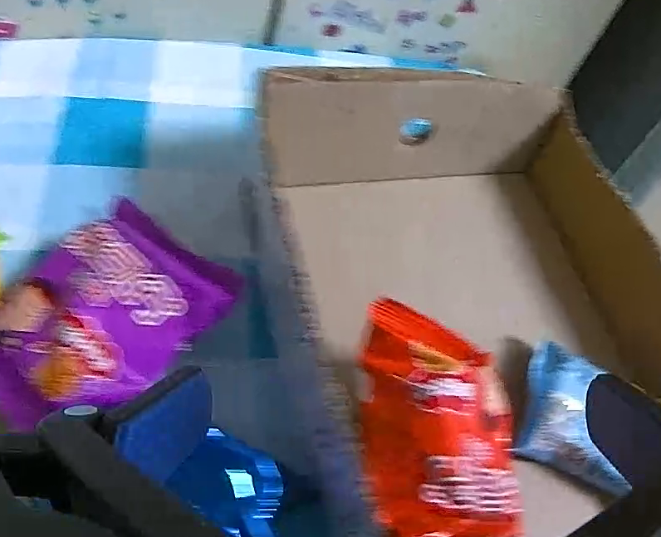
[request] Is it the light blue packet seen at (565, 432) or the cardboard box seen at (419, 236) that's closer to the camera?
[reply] light blue packet
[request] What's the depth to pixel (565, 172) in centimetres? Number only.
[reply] 34.3
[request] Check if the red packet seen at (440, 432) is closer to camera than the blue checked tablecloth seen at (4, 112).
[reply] Yes.
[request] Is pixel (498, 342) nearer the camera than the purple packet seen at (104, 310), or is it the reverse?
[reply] purple packet seen at (104, 310)
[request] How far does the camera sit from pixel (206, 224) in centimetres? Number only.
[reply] 31.2
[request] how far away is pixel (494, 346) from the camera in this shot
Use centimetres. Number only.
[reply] 30.8
